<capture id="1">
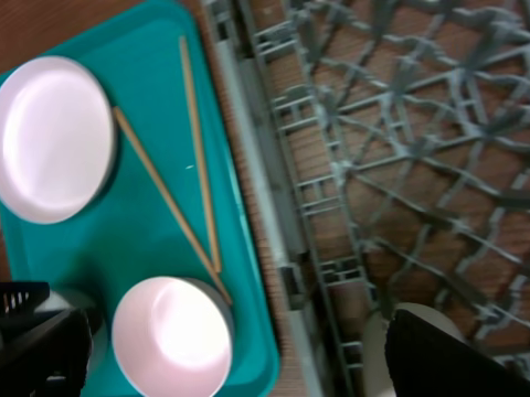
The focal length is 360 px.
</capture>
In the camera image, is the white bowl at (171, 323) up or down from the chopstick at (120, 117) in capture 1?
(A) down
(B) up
(A)
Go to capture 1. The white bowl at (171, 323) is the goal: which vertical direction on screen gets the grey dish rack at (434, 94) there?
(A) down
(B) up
(A)
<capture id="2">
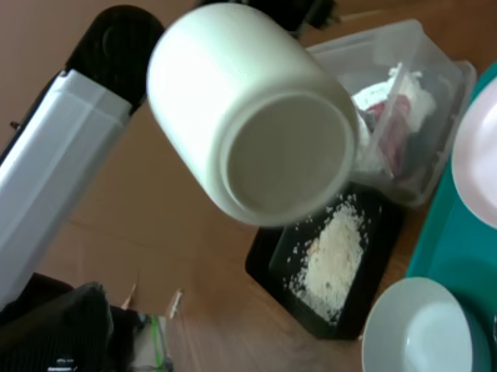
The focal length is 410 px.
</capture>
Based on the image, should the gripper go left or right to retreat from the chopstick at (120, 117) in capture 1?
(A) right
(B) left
(A)
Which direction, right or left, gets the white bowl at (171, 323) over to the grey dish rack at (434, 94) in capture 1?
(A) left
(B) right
(B)
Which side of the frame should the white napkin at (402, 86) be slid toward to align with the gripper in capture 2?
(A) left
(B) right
(A)
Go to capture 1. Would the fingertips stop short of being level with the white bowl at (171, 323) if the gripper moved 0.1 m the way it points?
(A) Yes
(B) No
(A)
